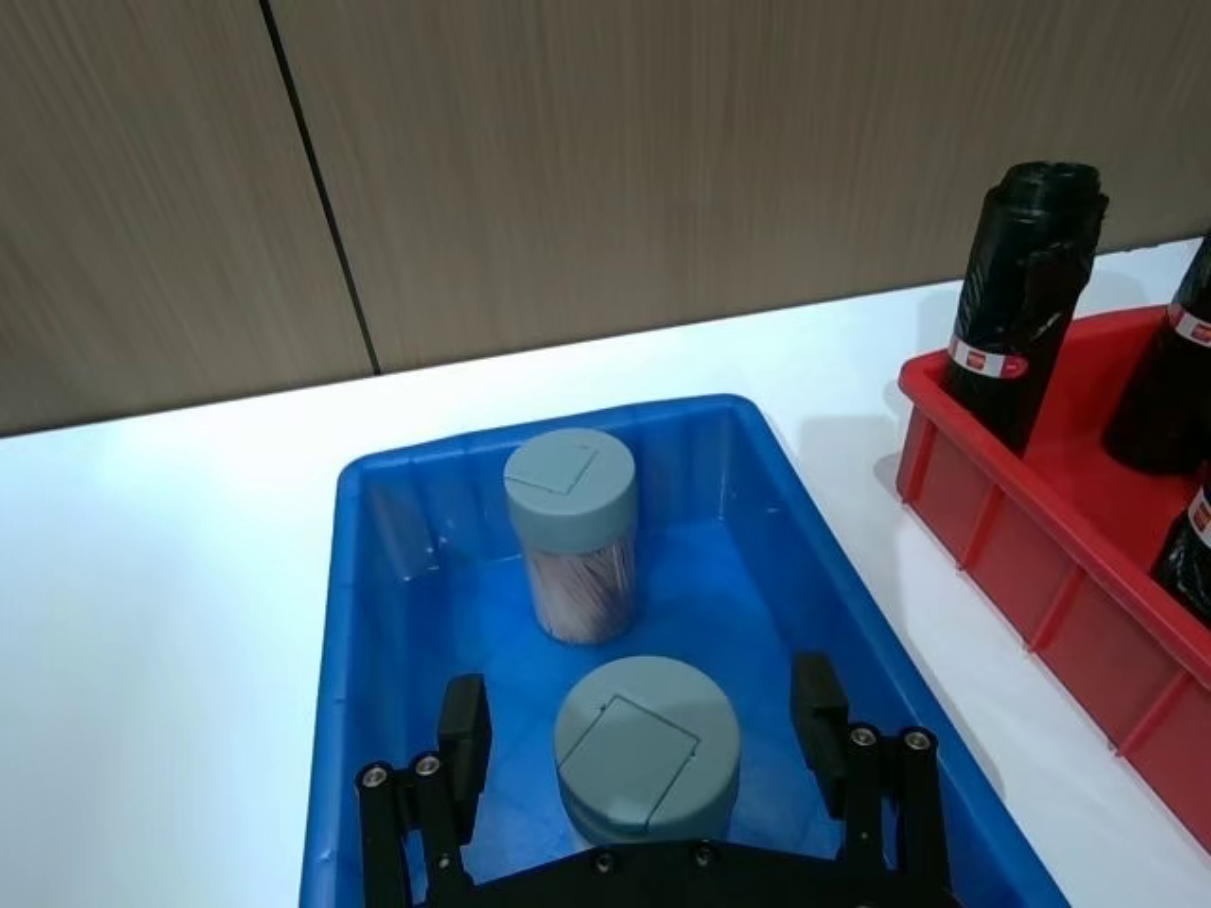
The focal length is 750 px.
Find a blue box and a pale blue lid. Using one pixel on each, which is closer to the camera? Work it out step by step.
Blue box: at (750, 585), depth ≈ 32.8 cm
Pale blue lid: at (570, 481), depth ≈ 26.7 cm
Comparison: 26.7 < 32.8
Closer to the camera: pale blue lid
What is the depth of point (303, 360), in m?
0.47
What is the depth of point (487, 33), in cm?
38.2
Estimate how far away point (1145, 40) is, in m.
0.47
